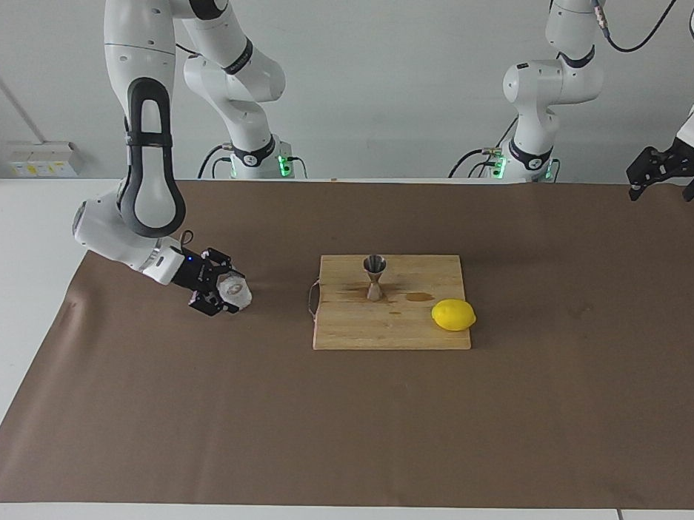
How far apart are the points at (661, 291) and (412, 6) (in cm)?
114.1
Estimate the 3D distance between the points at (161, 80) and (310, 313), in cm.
52.4
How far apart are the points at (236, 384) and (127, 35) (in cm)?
64.3
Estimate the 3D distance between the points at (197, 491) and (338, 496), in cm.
24.7
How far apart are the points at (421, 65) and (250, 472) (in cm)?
141.6
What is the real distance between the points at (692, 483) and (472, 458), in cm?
39.1
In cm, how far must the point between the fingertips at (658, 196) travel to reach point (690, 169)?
8.1
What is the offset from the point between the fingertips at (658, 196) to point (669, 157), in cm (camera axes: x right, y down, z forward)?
-3.9, -4.3, -9.0
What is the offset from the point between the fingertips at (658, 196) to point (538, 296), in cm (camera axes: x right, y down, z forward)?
-11.0, 18.8, 27.4
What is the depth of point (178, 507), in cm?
77.9
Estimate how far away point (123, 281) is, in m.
1.047
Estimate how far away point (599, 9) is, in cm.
97.9
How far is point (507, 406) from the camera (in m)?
0.887
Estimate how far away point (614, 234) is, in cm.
114.5
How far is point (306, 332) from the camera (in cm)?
97.6
